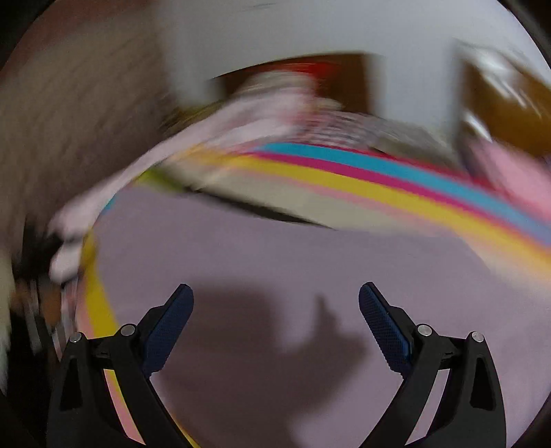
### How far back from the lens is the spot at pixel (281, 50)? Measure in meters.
Roughly 1.205 m.

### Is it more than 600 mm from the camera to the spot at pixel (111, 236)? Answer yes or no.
No.

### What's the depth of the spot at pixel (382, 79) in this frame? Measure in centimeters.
Roughly 99.1 cm.

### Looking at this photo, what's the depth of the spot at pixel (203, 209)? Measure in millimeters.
The spot at pixel (203, 209) sits about 317 mm away.

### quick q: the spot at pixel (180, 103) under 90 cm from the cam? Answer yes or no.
No.

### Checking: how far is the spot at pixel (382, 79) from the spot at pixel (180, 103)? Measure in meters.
The distance is about 1.967 m.

